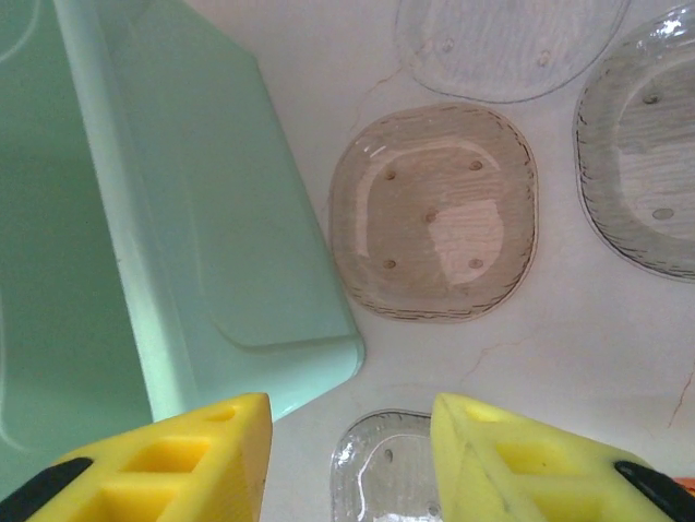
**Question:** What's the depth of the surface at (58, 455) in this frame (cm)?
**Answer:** 31.4cm

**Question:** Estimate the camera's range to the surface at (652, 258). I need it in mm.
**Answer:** 238mm

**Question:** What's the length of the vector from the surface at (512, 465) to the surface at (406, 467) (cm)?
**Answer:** 25.9cm

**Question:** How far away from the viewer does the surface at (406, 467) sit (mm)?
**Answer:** 305mm

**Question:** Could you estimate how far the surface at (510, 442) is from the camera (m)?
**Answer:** 0.071m

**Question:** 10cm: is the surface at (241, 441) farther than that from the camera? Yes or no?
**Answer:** no

